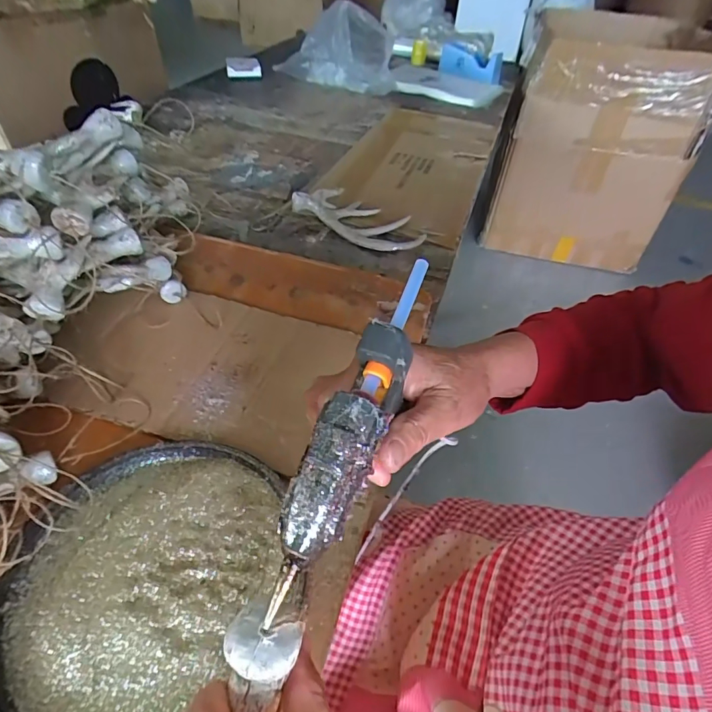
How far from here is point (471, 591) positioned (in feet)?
1.339

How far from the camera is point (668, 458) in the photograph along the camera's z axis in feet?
3.505

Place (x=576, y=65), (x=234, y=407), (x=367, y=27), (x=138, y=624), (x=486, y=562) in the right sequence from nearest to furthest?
(x=138, y=624), (x=486, y=562), (x=234, y=407), (x=367, y=27), (x=576, y=65)

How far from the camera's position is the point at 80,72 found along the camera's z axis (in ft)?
3.817

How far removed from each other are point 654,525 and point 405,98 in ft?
4.724

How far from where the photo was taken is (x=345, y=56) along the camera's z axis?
129.1 centimetres

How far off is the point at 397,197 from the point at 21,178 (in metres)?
0.690

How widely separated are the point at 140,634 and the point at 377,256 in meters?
0.566

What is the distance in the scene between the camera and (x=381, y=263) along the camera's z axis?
709 millimetres

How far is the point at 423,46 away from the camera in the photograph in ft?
5.951

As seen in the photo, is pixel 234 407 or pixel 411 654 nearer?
pixel 411 654

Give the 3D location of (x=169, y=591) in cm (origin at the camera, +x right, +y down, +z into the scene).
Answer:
(-14.6, 18.4, 34.6)

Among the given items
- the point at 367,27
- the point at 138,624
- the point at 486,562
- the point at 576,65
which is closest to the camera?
the point at 138,624

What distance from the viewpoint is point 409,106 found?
1.322 m

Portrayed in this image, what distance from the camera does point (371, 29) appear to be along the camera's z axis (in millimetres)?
1240

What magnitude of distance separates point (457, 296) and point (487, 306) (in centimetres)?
13.7

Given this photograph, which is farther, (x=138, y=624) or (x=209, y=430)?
(x=209, y=430)

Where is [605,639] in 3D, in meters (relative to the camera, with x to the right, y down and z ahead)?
(0.148, 0.169, 0.264)

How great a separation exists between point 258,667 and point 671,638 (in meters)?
0.200

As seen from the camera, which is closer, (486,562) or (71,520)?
(71,520)

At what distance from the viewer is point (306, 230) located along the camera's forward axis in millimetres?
768

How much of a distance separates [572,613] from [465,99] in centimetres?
146.1

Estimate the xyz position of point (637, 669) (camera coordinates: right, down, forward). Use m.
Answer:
(0.142, 0.159, 0.225)
